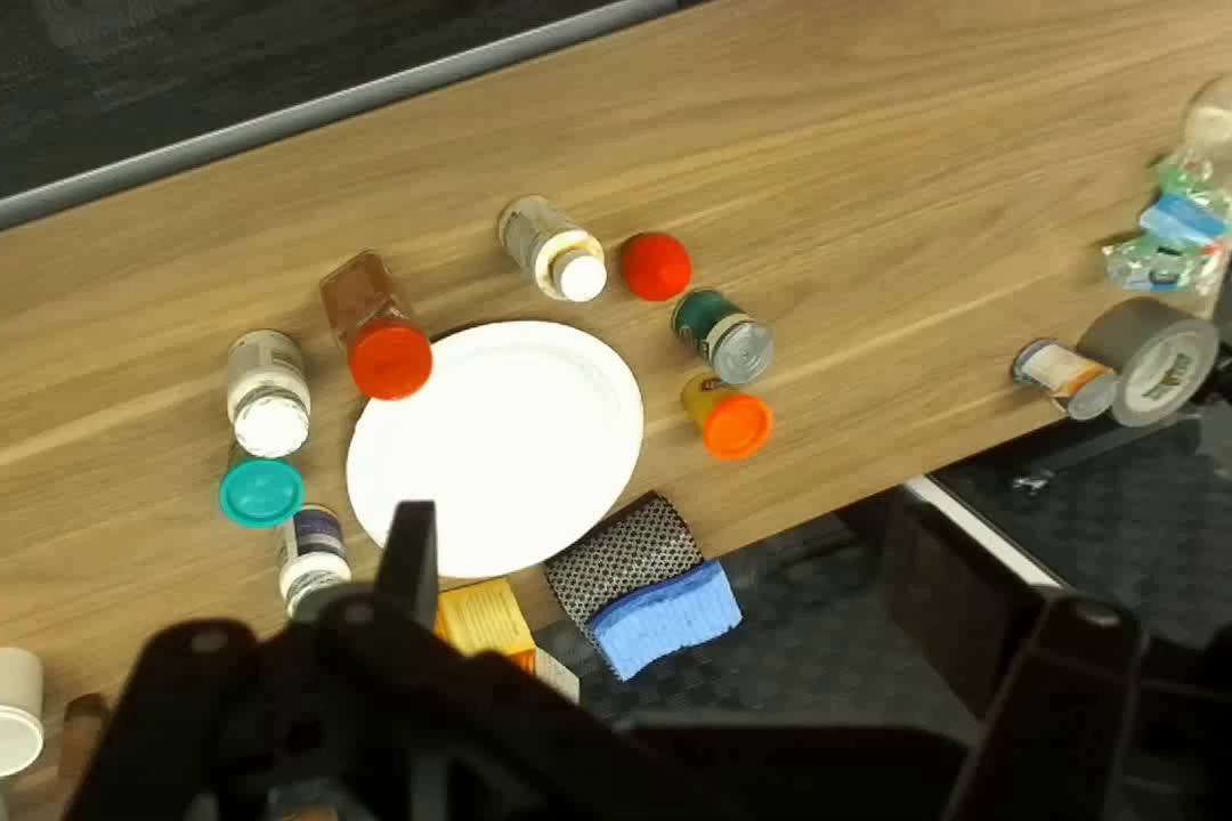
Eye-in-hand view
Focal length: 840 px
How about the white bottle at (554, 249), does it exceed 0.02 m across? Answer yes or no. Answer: Yes.
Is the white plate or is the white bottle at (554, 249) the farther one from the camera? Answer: The white plate.
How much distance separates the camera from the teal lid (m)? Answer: About 0.517 m.
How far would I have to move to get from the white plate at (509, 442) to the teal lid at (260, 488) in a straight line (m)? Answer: About 0.185 m.
